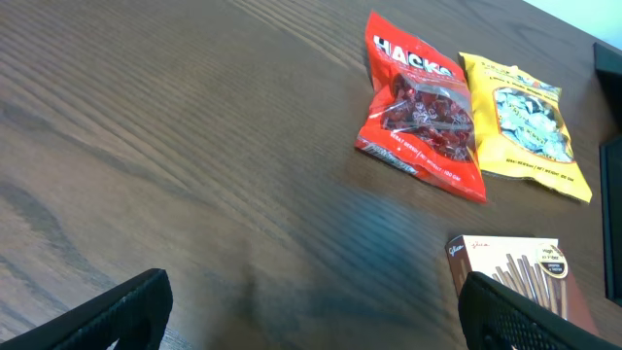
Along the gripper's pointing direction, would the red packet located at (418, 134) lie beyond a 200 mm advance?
no
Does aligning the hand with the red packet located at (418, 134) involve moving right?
yes
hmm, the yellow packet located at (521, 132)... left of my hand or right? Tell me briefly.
Looks like right.
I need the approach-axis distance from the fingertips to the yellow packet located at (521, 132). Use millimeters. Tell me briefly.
185 mm along the approach axis.
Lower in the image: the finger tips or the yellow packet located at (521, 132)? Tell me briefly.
In the image, the finger tips appear lower than the yellow packet located at (521, 132).
